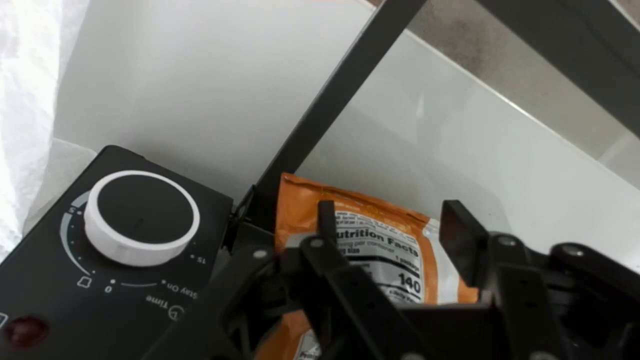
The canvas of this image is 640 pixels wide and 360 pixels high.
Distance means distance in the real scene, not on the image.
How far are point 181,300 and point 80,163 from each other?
0.110 m

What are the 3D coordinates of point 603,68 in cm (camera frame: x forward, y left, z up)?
(14.4, -11.0, 4.5)

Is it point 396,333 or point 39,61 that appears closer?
point 396,333

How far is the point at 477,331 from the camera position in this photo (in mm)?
87

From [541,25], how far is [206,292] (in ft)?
0.478

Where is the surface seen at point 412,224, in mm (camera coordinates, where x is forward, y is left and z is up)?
(204, -50, -24)

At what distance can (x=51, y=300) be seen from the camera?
12.6 cm

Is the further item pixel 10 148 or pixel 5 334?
pixel 10 148

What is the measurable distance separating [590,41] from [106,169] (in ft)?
0.695

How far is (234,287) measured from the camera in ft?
0.330

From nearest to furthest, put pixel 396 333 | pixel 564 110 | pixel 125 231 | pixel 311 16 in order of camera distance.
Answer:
pixel 396 333 → pixel 125 231 → pixel 311 16 → pixel 564 110

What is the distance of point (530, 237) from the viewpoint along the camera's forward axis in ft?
0.882

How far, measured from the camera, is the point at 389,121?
0.214 m

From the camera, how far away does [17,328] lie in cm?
11.5

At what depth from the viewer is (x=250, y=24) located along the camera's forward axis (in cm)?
18.3

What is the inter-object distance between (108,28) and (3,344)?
0.468 ft

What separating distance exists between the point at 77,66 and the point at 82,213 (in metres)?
0.084

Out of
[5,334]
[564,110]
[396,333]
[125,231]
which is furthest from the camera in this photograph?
[564,110]

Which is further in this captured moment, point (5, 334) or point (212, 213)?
point (212, 213)

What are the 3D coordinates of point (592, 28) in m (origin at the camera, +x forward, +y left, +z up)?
(0.135, -0.099, 0.056)

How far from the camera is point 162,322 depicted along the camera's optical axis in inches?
5.56

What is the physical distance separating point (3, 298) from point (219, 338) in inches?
3.44

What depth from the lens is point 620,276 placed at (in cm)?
10.5
